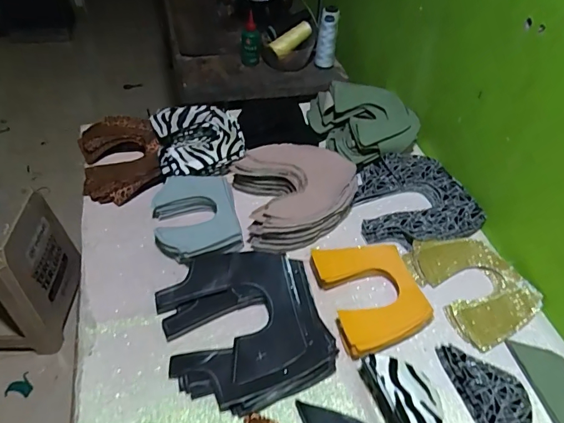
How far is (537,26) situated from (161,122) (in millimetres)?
579

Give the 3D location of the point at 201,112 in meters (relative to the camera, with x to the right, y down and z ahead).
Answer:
(-0.142, -0.174, 0.782)

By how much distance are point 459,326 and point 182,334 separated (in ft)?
1.165

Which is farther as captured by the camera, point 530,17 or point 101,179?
point 101,179

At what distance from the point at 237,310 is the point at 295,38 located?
0.645 meters

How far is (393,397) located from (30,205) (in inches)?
42.34

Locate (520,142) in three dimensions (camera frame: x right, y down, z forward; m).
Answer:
(0.325, -0.093, 0.602)

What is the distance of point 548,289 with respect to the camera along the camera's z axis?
58.7cm

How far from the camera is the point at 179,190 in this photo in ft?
2.253

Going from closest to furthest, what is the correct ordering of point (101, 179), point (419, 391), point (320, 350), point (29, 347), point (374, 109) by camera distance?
1. point (419, 391)
2. point (320, 350)
3. point (101, 179)
4. point (374, 109)
5. point (29, 347)

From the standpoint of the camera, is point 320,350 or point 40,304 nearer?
point 320,350

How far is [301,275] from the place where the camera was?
58.4 centimetres

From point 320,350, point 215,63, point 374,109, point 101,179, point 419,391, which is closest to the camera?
point 419,391

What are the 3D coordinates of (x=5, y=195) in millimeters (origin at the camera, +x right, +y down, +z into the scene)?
(-706, -40, 1131)

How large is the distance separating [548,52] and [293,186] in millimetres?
373

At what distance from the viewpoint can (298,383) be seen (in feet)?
1.639

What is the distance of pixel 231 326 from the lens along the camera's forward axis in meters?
0.572

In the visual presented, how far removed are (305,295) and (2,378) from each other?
1.065 metres

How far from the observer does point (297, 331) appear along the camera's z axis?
52.9cm

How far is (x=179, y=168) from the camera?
70.6 cm

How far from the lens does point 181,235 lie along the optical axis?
2.041 ft

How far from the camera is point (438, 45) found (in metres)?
0.760

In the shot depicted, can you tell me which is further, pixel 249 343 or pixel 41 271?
pixel 41 271
